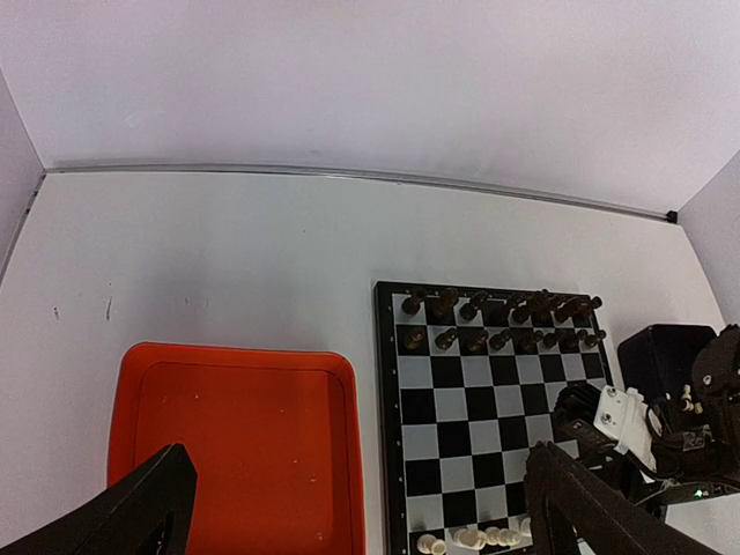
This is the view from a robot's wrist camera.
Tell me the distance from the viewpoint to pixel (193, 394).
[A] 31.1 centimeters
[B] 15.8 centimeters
[A]
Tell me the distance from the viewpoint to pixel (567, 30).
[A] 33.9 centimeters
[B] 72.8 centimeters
[A]
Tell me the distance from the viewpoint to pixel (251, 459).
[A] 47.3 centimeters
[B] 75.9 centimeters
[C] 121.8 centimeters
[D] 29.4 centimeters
[D]
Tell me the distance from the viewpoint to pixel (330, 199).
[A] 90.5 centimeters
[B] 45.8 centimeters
[B]
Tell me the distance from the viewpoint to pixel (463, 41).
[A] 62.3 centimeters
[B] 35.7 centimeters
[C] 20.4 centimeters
[B]
